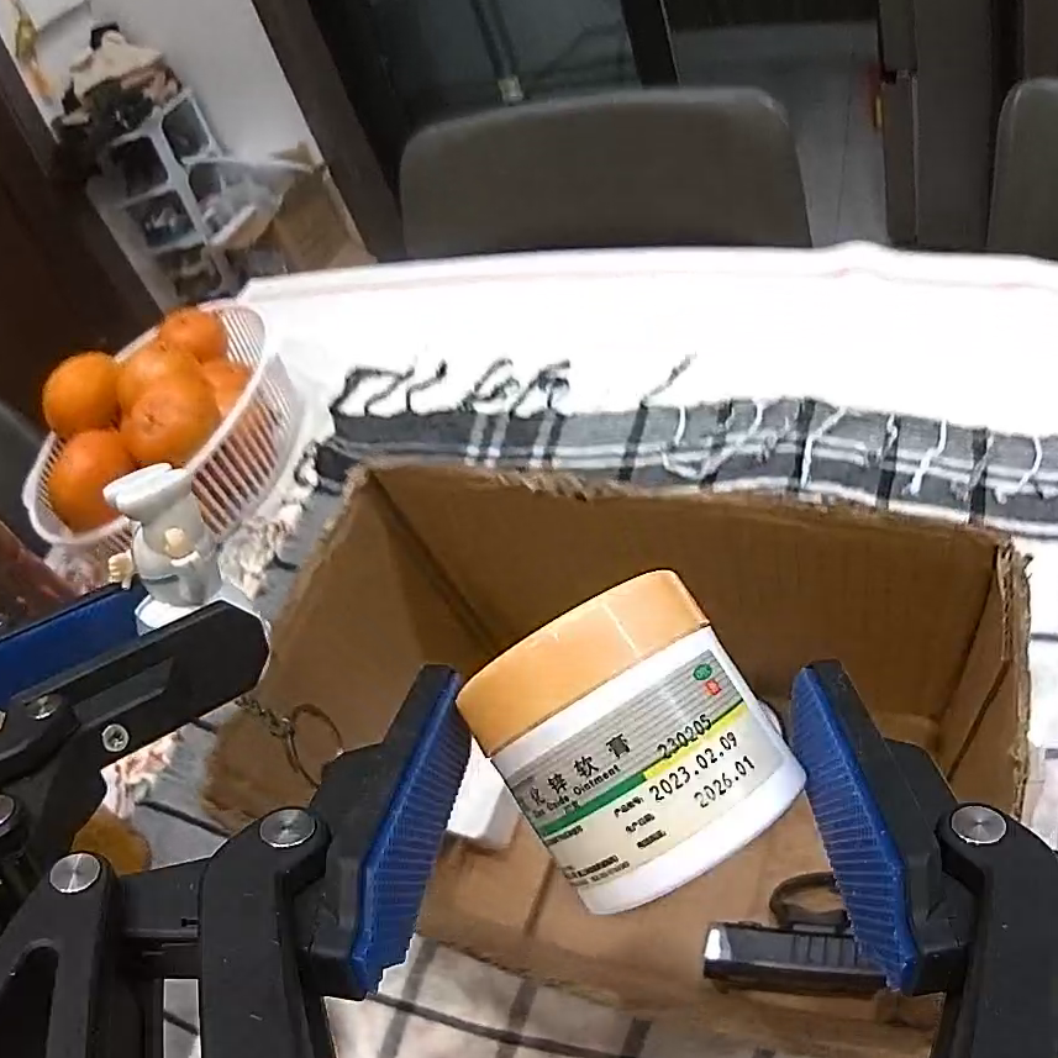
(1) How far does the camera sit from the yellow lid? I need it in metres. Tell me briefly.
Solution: The camera depth at the yellow lid is 0.101 m.
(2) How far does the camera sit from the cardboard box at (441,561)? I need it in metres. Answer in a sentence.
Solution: The camera depth at the cardboard box at (441,561) is 0.321 m.
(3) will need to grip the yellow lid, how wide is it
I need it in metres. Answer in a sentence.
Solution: The real width of the yellow lid is roughly 0.010 m.
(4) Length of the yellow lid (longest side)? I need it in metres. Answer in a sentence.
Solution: In real life, the yellow lid is about 0.037 m long.
